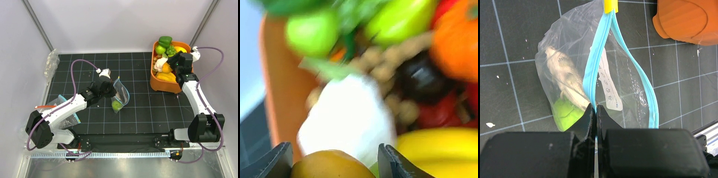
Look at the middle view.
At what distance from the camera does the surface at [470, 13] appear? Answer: The camera is 233 mm from the surface at [470, 13].
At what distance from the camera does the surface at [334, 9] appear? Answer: The camera is 322 mm from the surface at [334, 9].
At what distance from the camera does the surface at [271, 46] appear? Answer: The camera is 344 mm from the surface at [271, 46].
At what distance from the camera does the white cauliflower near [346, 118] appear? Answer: The camera is 217 mm from the white cauliflower near [346, 118].
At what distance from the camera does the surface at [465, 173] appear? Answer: The camera is 229 mm from the surface at [465, 173].
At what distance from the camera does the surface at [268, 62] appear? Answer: The camera is 325 mm from the surface at [268, 62].
